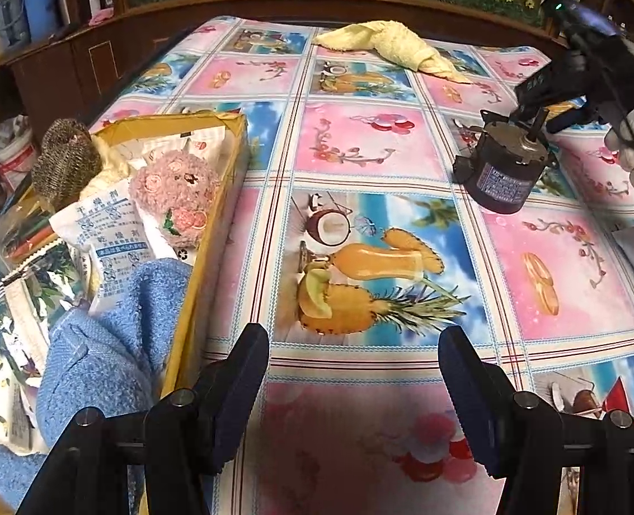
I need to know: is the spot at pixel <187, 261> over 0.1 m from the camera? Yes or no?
Yes
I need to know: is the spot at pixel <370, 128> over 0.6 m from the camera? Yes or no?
No
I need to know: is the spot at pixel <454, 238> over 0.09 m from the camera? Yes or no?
Yes
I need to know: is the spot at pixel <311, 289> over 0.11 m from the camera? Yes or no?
Yes
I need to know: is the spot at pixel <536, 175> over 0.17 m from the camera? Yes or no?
Yes
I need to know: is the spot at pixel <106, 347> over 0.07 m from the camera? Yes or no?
Yes
